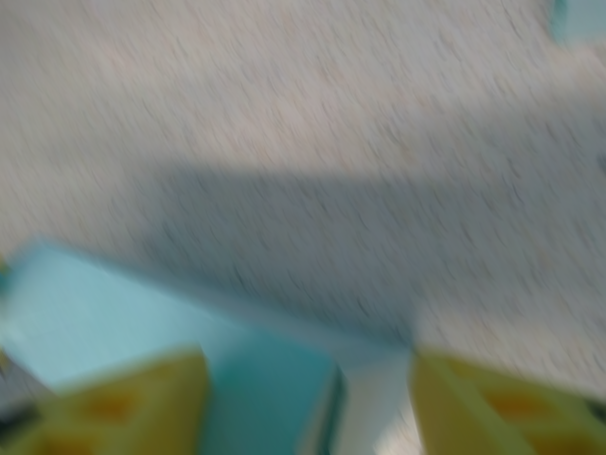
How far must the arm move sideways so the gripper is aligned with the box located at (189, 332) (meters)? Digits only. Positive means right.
-0.035
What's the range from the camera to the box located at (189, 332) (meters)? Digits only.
0.106
